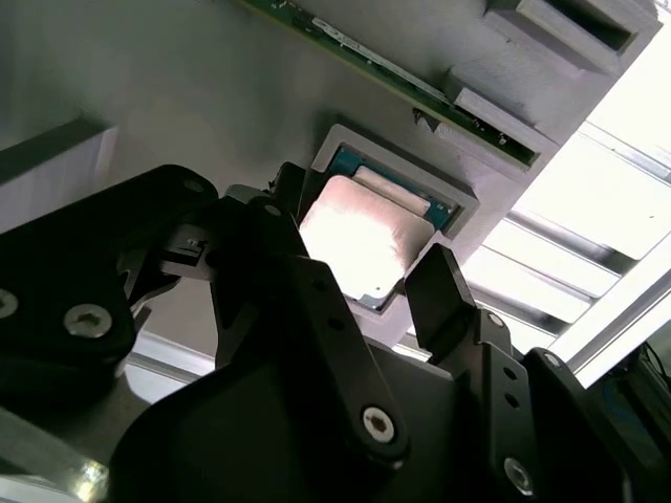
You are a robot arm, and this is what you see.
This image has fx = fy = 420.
Range to the point at (421, 288), in meters? Tell me briefly.
Depth: 0.14 meters.
Who is nearer to the camera, the point at (612, 384) or the cpu located at (362, 245)? Tell me briefly.
The nearer one is the cpu located at (362, 245).
Estimate the distance between the camera and the point at (228, 227). (Unit: meters) Tell me briefly.
About 0.11 meters from the camera.
